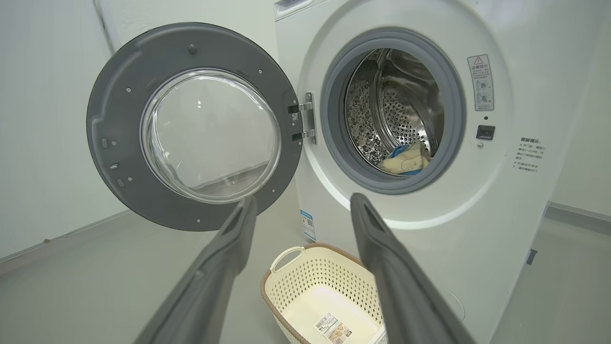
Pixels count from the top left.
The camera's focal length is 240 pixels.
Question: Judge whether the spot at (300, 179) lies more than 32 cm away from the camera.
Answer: Yep

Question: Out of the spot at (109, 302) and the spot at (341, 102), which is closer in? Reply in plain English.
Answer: It looks like the spot at (341, 102) is nearer.

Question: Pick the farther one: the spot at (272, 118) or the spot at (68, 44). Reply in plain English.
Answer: I think the spot at (68, 44).

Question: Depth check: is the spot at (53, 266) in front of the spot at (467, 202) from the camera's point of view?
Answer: Nope

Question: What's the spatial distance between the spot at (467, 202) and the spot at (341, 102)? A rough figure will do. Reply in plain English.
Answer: It comes to 36 cm.

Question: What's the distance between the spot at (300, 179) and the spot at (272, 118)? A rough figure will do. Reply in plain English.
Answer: Around 27 cm.

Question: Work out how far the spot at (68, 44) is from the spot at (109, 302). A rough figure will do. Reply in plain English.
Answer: That's roughly 99 cm.

